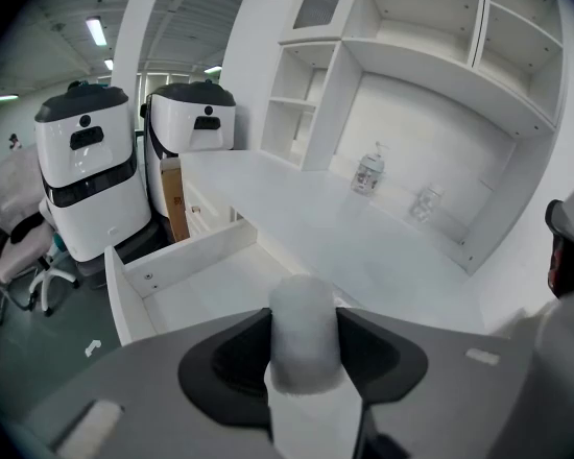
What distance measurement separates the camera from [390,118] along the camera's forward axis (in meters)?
0.488

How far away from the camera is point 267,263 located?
1.187ft

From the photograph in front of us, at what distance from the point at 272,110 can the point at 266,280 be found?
70.3 centimetres

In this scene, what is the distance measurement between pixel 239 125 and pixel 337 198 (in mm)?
1084

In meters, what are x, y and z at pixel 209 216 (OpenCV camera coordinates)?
(-0.222, -0.038, 0.432)

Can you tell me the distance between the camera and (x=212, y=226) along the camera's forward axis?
0.436m

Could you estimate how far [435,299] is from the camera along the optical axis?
197 millimetres

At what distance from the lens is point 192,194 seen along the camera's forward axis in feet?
1.608

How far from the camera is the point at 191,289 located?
0.268 metres

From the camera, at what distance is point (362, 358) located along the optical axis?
0.185ft

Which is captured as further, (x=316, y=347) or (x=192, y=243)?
(x=192, y=243)

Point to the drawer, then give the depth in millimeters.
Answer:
(181, 266), 265 millimeters

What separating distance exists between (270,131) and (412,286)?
0.791 meters

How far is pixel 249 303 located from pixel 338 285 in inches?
6.71

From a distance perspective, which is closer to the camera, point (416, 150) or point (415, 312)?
point (415, 312)

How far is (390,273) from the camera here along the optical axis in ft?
0.766

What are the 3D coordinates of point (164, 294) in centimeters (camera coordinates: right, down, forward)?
(-23.1, 11.7, 24.4)

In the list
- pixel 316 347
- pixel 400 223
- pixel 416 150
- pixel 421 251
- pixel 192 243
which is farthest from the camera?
pixel 416 150
